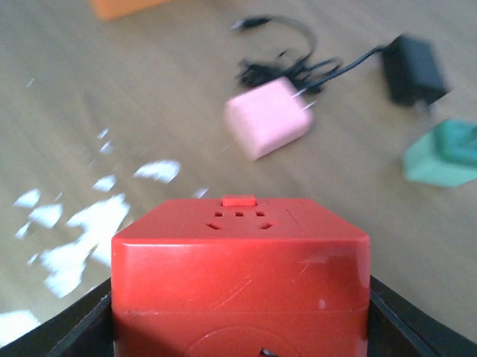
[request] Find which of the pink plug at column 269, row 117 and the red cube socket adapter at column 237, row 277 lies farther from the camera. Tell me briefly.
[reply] The more distant is the pink plug.
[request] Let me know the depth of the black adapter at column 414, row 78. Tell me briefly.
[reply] It's 210 millimeters away.
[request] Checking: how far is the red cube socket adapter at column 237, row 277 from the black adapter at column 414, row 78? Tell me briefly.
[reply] Straight line: 216 millimeters.
